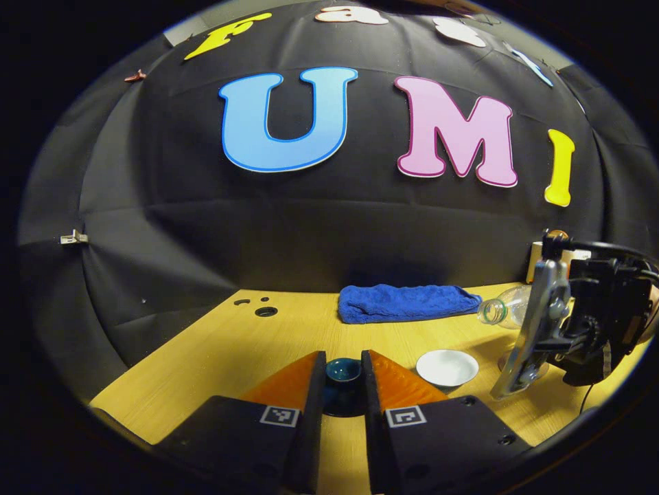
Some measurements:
1. distance the blue cloth at 407,302 and the table at 283,331
Measure in millimeters. Tell me briefly.
About 291 mm apart.
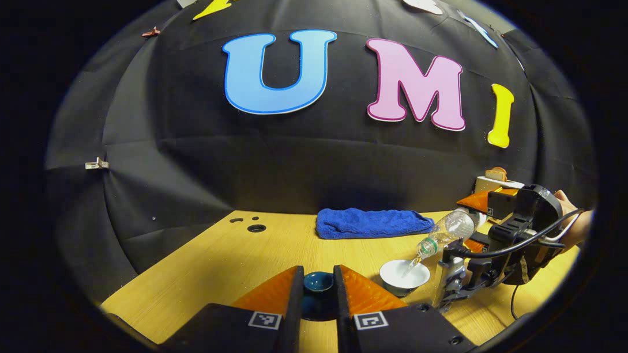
2. distance the spot at 361,308 and the desk at 222,259
Measure in millimeters. Tell me briefly.
About 341 mm apart.
